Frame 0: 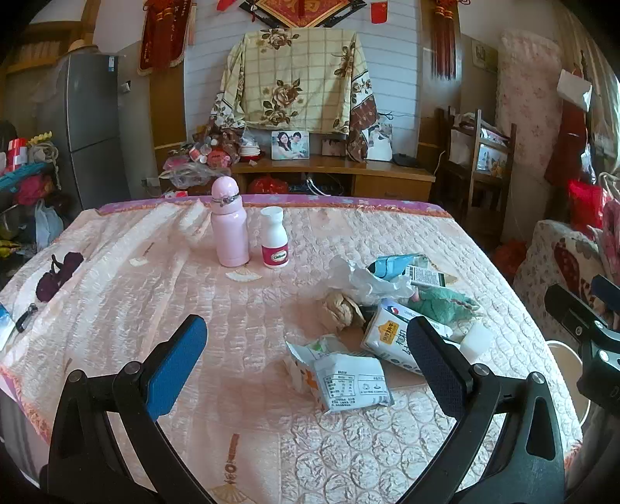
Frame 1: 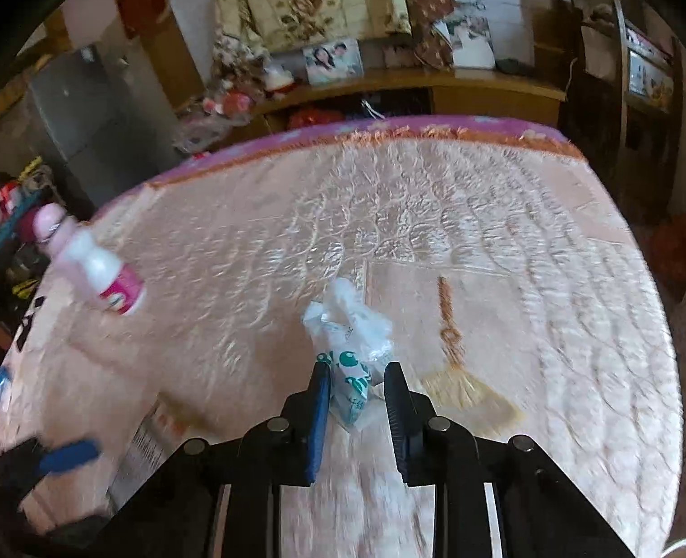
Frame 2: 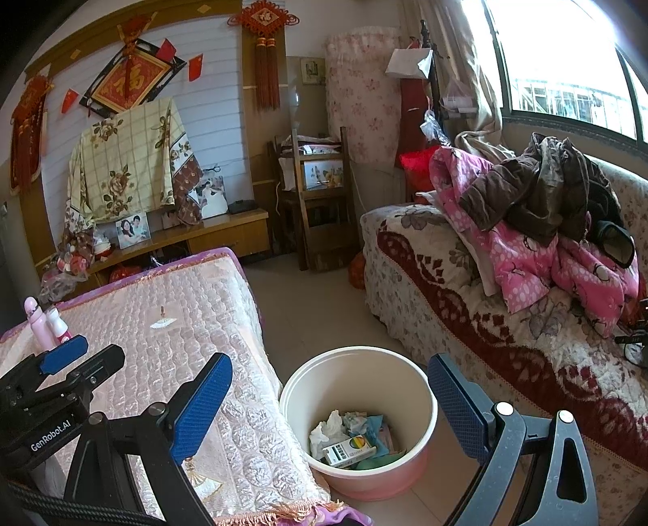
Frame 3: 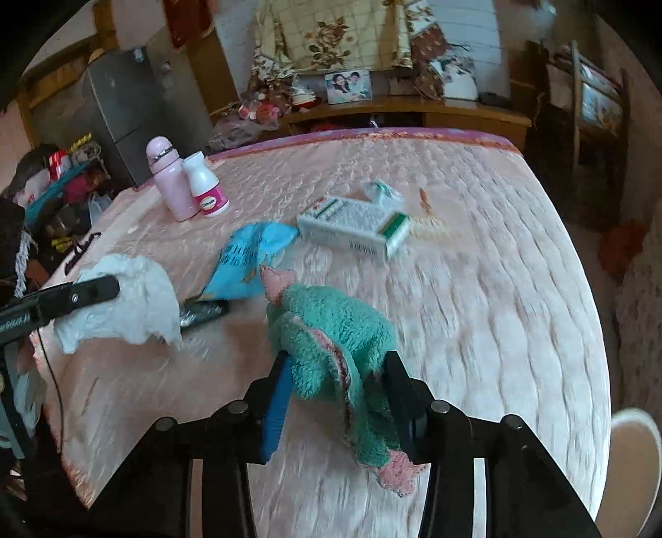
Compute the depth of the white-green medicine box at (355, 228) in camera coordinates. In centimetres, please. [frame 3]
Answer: 22.1 cm
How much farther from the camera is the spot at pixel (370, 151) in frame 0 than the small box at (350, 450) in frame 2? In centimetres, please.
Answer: 109.4 cm
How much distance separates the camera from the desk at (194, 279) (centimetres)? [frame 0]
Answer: 40.3 cm
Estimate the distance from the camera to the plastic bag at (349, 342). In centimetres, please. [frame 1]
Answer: 12.1 cm
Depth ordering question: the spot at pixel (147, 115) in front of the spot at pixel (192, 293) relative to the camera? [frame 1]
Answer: no
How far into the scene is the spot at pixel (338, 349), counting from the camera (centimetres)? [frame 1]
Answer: 12.0 cm
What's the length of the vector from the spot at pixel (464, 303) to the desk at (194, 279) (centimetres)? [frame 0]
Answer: 45.4 cm
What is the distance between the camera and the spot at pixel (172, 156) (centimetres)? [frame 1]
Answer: 165.7 cm
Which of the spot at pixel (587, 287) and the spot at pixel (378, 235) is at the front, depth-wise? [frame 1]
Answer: the spot at pixel (587, 287)
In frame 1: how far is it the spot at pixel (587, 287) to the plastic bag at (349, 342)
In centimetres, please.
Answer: 17.1 cm
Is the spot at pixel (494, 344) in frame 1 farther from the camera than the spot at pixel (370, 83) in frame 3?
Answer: no
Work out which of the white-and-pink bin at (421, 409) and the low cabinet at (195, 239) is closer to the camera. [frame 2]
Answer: the white-and-pink bin
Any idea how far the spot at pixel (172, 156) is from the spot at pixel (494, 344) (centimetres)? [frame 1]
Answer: 225.9 cm
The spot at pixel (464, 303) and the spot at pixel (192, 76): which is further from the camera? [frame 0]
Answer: the spot at pixel (192, 76)
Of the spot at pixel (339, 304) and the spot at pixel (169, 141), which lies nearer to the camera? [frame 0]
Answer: the spot at pixel (339, 304)
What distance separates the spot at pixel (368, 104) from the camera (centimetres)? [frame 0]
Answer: 125.5 cm
